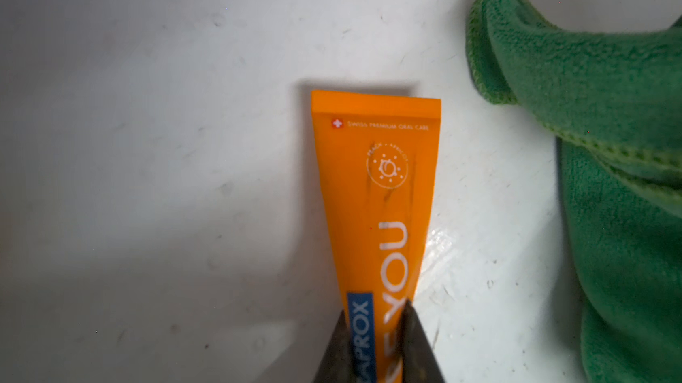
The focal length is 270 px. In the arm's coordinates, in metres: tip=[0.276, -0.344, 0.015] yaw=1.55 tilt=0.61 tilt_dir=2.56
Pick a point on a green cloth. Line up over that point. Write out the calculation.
Green cloth: at (649, 103)
Going straight down, the gripper lands at: (374, 319)
Error right in the picture: about 0.048 m
Error up in the picture: about 0.063 m
Picture right, in the arm's axes = (cos(yaw), sin(yaw)) = (cos(1.55), sin(1.55)) = (0.021, 1.000)
Picture up, in the arm's axes = (-sin(yaw), cos(yaw)) = (-1.000, 0.021)
Move = error right * picture right + error up * picture up = 0.048 * (0.021, 1.000) + 0.063 * (-1.000, 0.021) = (-0.062, 0.049) m
New position = tip + move = (0.276, -0.344) + (-0.062, 0.049) = (0.214, -0.295) m
Distance to move = sqrt((-0.062)^2 + 0.049^2) = 0.079 m
Lined up already (within 0.02 m)? 0.079 >= 0.02, so no
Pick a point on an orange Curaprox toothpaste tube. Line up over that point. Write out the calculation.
Orange Curaprox toothpaste tube: at (376, 135)
Going straight down, the gripper lands at: (374, 319)
Error right in the picture: about -0.005 m
Error up in the picture: about 0.059 m
Picture right, in the arm's axes = (cos(yaw), sin(yaw)) = (cos(1.55), sin(1.55)) = (0.021, 1.000)
Picture up, in the arm's axes = (-sin(yaw), cos(yaw)) = (-1.000, 0.021)
Move = error right * picture right + error up * picture up = -0.005 * (0.021, 1.000) + 0.059 * (-1.000, 0.021) = (-0.059, -0.004) m
New position = tip + move = (0.276, -0.344) + (-0.059, -0.004) = (0.217, -0.348) m
Distance to move = sqrt((-0.059)^2 + (-0.004)^2) = 0.059 m
Lined up already (within 0.02 m)? 0.059 >= 0.02, so no
